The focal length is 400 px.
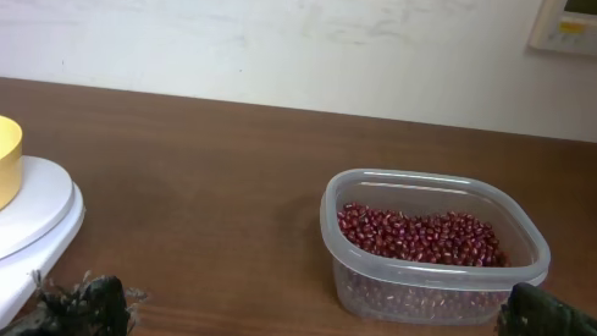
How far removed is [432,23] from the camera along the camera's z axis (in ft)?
1.805

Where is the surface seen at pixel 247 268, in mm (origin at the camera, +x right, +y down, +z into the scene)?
(-42, 82, 333)

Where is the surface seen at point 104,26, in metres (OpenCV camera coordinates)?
(-0.276, -0.202, 0.570)

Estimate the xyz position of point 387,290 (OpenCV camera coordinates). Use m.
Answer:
(0.060, 0.082, 0.265)

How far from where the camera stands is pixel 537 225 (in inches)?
16.58

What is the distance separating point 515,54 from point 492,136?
0.421ft

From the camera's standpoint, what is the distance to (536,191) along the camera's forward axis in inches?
19.01

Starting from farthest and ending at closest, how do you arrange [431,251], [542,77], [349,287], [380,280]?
[542,77] → [431,251] → [349,287] → [380,280]

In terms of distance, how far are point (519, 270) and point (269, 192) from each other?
0.251m

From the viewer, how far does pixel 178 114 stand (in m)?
0.568

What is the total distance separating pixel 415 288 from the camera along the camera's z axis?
259mm

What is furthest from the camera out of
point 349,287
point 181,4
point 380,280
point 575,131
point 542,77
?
point 575,131

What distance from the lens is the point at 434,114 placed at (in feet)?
2.043

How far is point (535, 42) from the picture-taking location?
0.553 m

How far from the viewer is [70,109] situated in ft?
1.785

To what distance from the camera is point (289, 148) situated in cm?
51.5

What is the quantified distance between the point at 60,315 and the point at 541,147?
26.52 inches

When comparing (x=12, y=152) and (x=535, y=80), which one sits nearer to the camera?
(x=12, y=152)

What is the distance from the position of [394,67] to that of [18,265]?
504mm

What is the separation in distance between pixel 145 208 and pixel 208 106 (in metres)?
0.249

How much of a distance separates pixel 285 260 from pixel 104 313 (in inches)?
10.25

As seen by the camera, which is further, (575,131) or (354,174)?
(575,131)

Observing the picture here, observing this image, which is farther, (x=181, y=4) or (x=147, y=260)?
(x=181, y=4)
